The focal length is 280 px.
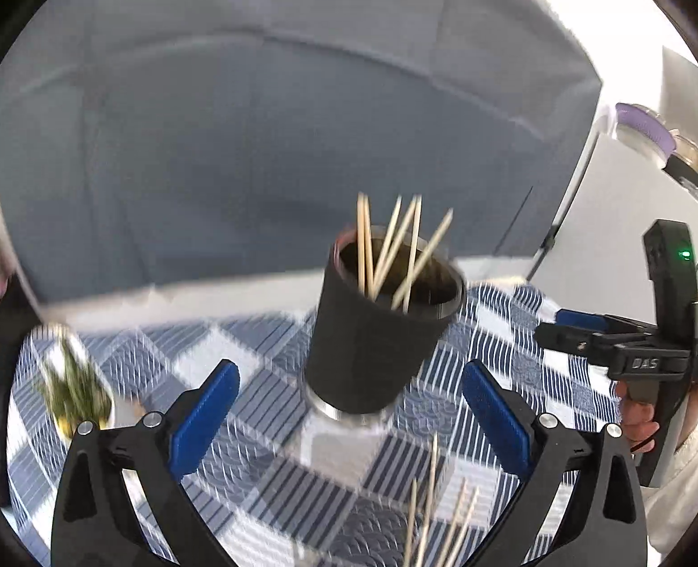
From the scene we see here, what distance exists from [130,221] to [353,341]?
0.285m

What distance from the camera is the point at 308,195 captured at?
0.325 meters

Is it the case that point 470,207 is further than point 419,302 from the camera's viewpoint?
Yes

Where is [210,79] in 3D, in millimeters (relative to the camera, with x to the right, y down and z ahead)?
(-134, -197, 188)

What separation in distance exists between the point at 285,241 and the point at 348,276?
0.207 meters

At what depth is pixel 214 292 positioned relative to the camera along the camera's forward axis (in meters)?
0.361

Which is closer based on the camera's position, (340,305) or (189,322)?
(340,305)

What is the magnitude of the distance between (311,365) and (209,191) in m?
0.217

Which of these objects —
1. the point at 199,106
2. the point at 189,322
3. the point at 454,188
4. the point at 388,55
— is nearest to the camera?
the point at 199,106

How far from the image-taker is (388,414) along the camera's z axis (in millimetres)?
271

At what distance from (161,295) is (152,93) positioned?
267mm

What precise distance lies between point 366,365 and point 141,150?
301mm

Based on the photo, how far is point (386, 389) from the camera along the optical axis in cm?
22.0

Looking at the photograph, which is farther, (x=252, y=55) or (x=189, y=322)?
(x=189, y=322)

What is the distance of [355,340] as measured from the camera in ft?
0.607

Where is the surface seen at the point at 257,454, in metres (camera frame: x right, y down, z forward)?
(-0.084, 0.156, 0.208)

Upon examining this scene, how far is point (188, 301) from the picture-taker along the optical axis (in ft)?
1.142

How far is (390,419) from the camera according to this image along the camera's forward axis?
26.6 cm

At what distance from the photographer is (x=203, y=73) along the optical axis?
181 millimetres

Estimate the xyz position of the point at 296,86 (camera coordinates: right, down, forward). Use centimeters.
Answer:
(-5.4, -20.3, 22.8)

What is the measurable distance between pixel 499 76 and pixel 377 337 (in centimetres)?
42.7

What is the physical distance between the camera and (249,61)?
0.191 metres

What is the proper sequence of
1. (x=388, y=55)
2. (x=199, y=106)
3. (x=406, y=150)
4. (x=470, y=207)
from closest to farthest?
(x=199, y=106) < (x=388, y=55) < (x=406, y=150) < (x=470, y=207)
